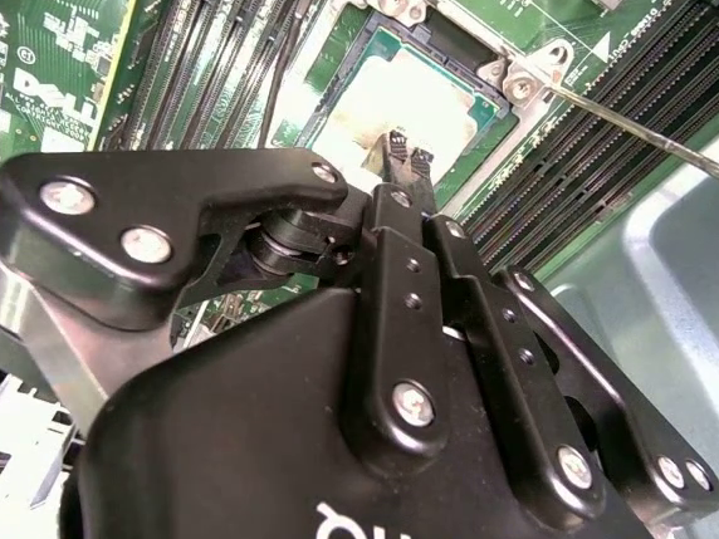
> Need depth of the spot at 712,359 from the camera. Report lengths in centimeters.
roughly 13.8 centimeters
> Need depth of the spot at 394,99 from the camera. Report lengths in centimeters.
roughly 15.1 centimeters
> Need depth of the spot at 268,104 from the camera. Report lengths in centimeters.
roughly 16.0 centimeters
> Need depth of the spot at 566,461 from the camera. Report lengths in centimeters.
roughly 7.4 centimeters
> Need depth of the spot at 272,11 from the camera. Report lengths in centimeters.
roughly 14.2 centimeters
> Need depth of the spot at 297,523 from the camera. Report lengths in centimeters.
roughly 5.5 centimeters
